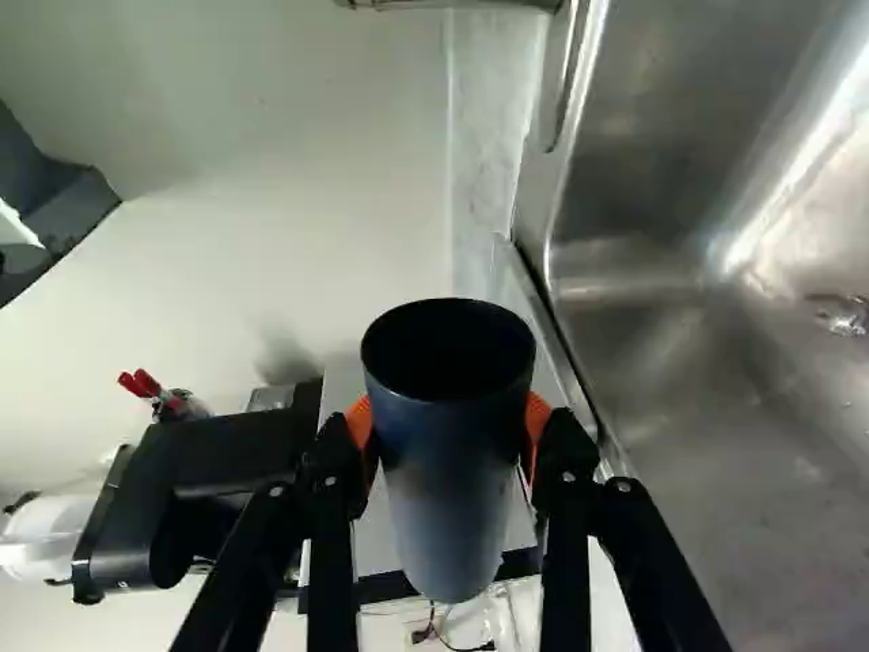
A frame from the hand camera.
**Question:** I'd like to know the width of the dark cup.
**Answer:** 2.1 inches

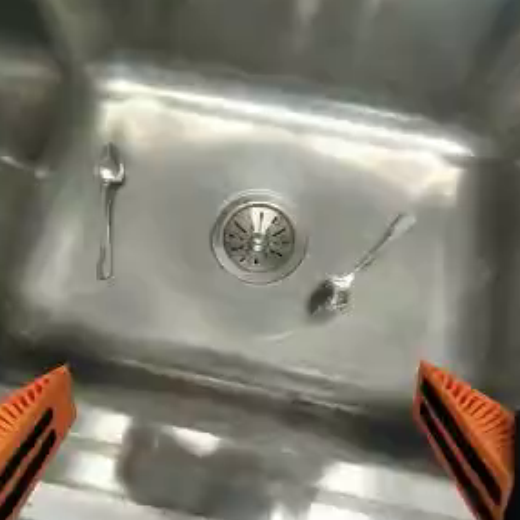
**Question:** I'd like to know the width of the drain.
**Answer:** 3.9 inches

